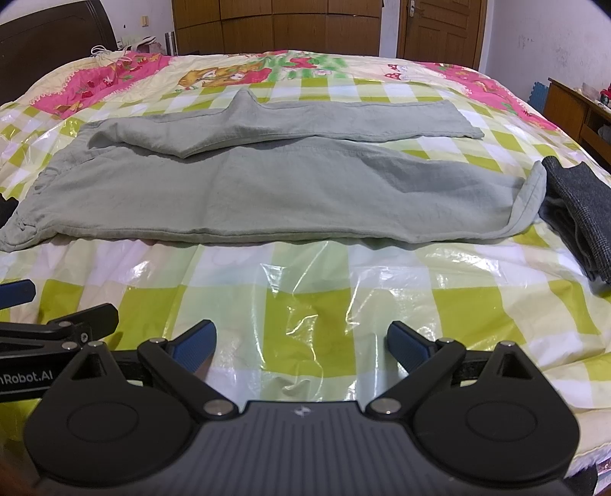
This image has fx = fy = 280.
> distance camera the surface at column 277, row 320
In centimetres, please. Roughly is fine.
16 centimeters
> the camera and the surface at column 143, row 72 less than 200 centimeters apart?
Yes
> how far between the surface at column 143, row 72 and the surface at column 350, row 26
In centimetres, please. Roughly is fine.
161 centimeters
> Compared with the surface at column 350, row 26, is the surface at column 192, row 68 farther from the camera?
No
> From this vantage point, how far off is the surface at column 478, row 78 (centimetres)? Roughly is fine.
81 centimeters
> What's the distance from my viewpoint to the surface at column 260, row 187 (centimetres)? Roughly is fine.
26 centimeters
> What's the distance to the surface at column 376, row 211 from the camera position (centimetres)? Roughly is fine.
25 centimeters
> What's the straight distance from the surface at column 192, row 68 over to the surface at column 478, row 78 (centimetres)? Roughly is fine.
113 centimeters
